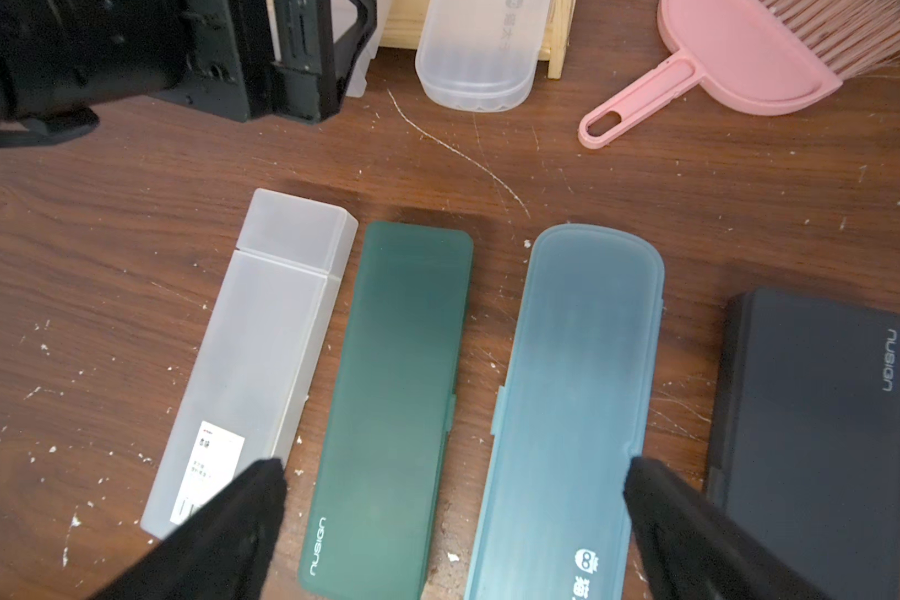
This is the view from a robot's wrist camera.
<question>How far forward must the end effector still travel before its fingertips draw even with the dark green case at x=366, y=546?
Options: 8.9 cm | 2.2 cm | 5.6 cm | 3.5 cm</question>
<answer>5.6 cm</answer>
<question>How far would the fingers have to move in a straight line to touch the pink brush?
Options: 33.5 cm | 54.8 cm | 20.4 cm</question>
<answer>33.5 cm</answer>
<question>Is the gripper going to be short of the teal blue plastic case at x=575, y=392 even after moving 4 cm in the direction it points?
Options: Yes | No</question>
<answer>Yes</answer>
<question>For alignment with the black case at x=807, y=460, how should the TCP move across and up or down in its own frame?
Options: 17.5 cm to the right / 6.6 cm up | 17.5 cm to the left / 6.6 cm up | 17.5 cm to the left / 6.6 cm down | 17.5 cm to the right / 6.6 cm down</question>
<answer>17.5 cm to the right / 6.6 cm down</answer>
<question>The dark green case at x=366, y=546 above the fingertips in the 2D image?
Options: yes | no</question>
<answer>no</answer>
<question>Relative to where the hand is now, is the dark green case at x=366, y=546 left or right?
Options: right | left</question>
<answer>left</answer>
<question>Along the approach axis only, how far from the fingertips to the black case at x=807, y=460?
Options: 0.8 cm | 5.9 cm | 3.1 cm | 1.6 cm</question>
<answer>5.9 cm</answer>
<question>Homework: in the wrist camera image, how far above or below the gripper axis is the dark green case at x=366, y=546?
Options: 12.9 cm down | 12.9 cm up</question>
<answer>12.9 cm down</answer>
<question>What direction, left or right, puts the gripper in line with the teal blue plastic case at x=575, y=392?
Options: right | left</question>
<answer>right</answer>
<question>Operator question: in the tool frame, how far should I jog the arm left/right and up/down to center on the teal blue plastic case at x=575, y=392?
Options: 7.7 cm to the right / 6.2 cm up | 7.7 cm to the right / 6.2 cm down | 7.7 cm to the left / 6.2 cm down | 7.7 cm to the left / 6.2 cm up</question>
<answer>7.7 cm to the right / 6.2 cm down</answer>
